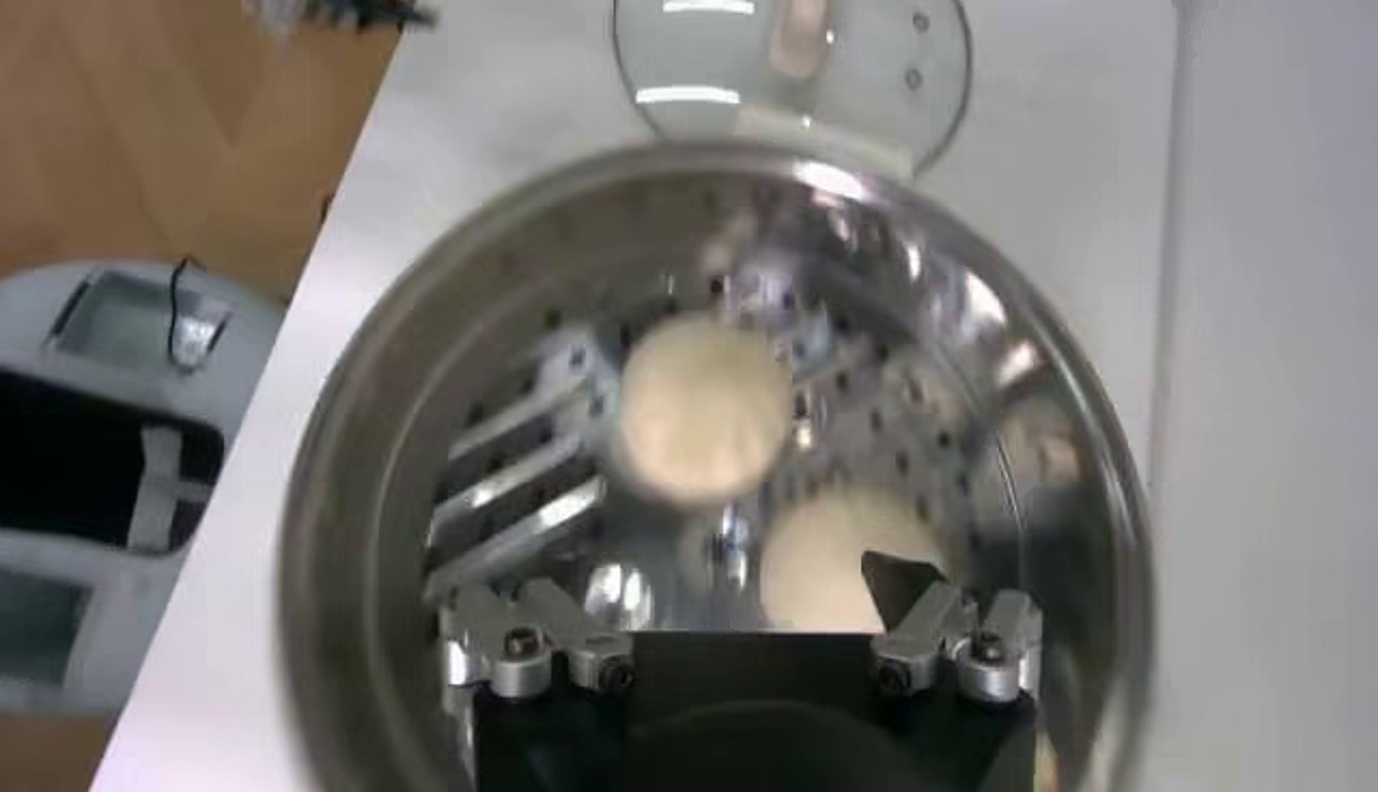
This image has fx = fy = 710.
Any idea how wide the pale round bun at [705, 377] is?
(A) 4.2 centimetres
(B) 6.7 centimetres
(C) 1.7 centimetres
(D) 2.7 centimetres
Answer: B
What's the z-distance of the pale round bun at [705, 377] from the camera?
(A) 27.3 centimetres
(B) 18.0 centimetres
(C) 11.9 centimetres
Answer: A
